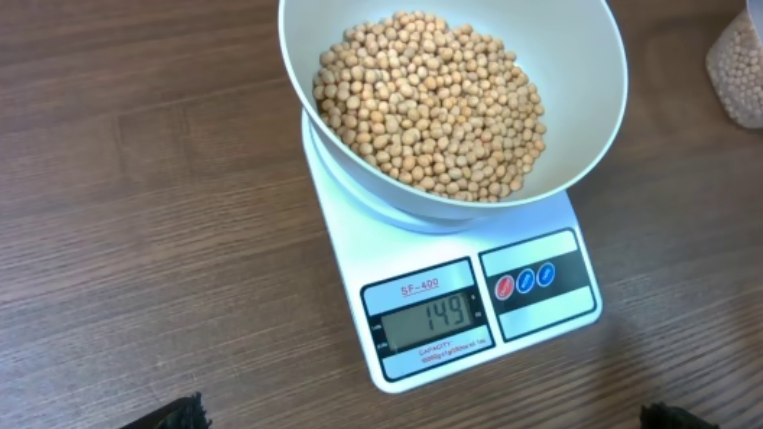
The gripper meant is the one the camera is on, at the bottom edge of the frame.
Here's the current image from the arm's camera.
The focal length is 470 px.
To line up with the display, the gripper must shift left.
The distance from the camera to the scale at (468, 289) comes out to 27.5 centimetres.
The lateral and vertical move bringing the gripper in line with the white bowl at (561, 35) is 7.1 centimetres right and 7.1 centimetres up.
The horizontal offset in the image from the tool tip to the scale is 1.9 centimetres right.
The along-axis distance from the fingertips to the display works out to 15.1 centimetres.
